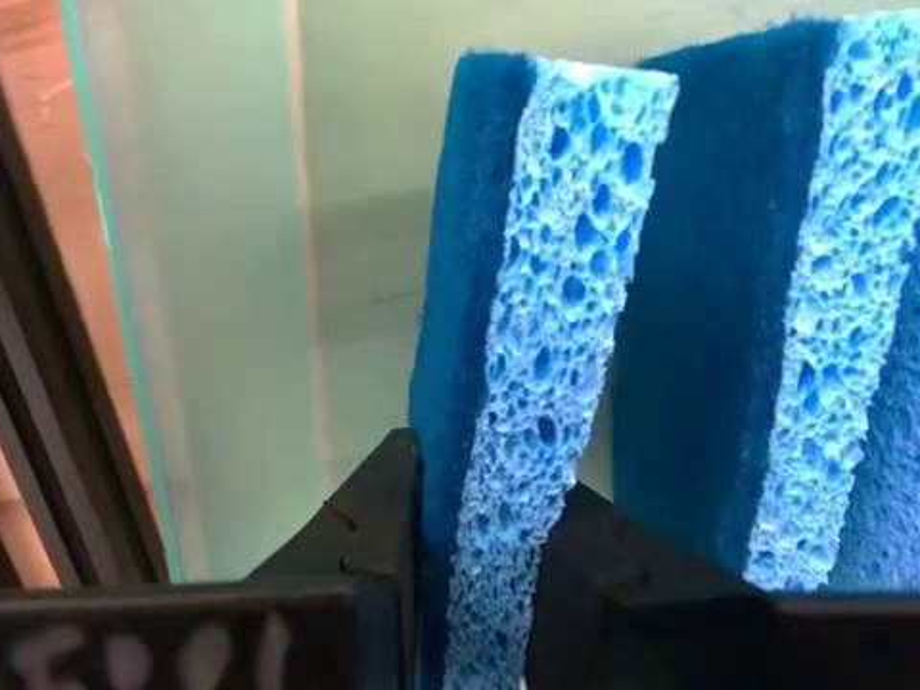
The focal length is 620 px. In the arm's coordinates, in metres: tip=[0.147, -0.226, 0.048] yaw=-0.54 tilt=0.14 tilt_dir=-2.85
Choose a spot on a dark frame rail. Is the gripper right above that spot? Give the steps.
Dark frame rail: at (14, 384)
Going straight down, the gripper lands at: (461, 459)
Gap right in the image ≈ -0.107 m
Gap up in the image ≈ -0.006 m, ignoring height (the point only appears above the landing spot because of the viewpoint)
Image right, in the arm's axes = (cos(yaw), sin(yaw)) = (cos(-0.54), sin(-0.54)) = (0.858, -0.514)
Image up, in the arm's axes = (-sin(yaw), cos(yaw)) = (0.514, 0.858)
Move = gap right * image right + gap up * image up = -0.107 * (0.858, -0.514) + (-0.006) * (0.514, 0.858) = (-0.095, 0.050) m
New position = tip + move = (0.147, -0.226) + (-0.095, 0.050) = (0.052, -0.176) m
Length of the move = sqrt((-0.095)^2 + 0.050^2) = 0.107 m
Lined up (within 0.02 m)? 0.107 >= 0.02, so no
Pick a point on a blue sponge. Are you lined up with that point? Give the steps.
Blue sponge: at (541, 288)
Going straight down, the gripper lands at: (461, 459)
Gap right in the image ≈ 0.007 m
Gap up in the image ≈ 0.043 m
Image right, in the arm's axes = (cos(yaw), sin(yaw)) = (cos(-0.54), sin(-0.54)) = (0.858, -0.514)
Image up, in the arm's axes = (-sin(yaw), cos(yaw)) = (0.514, 0.858)
Move = gap right * image right + gap up * image up = 0.007 * (0.858, -0.514) + 0.043 * (0.514, 0.858) = (0.028, 0.033) m
New position = tip + move = (0.147, -0.226) + (0.028, 0.033) = (0.175, -0.193) m
Length of the move = sqrt(0.028^2 + 0.033^2) = 0.043 m
Lined up (within 0.02 m)? 0.043 >= 0.02, so no
